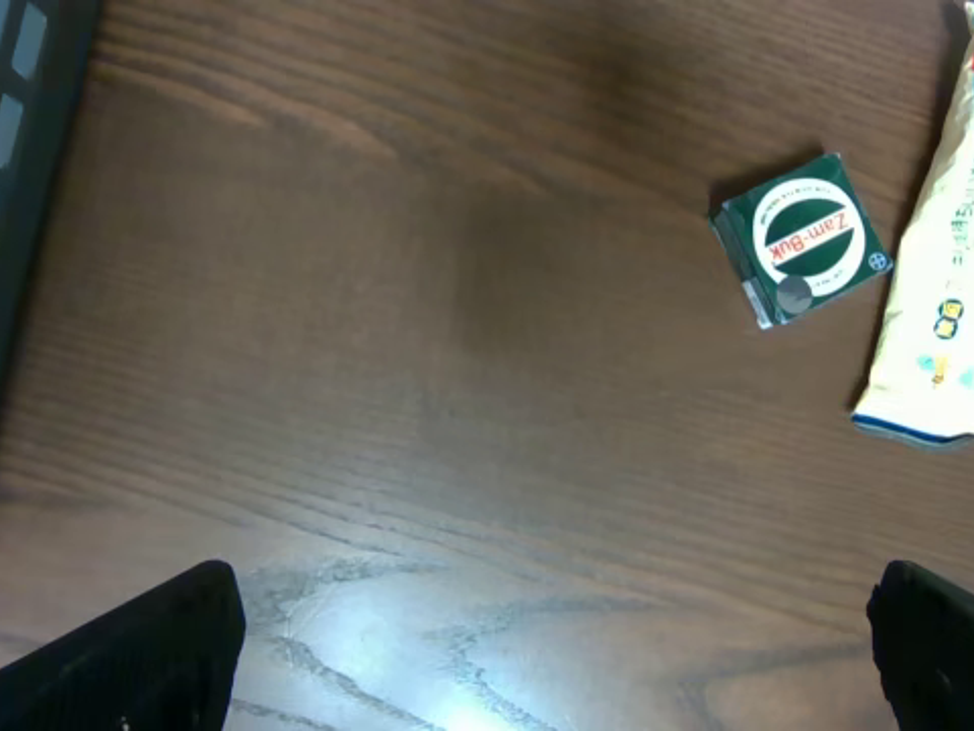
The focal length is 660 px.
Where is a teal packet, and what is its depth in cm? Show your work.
Position in the image: (796, 232)
Endpoints: (737, 271), (860, 209)
Apparent size = √((860 - 737)² + (271 - 209)²) = 138 px
Actual size ≈ 6.5 cm
Distance = focal length · actual size / apparent size = 660 · 6.5 / 138 = 31.1 cm
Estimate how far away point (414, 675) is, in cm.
29.5
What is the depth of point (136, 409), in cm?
28.7
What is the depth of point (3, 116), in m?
0.24
